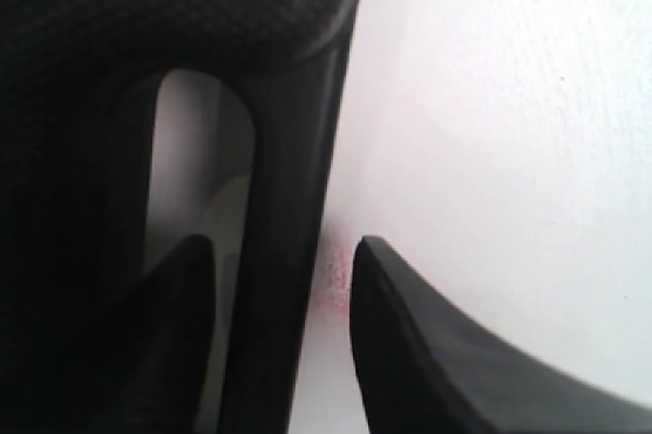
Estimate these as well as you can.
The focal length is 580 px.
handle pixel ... (289, 183)
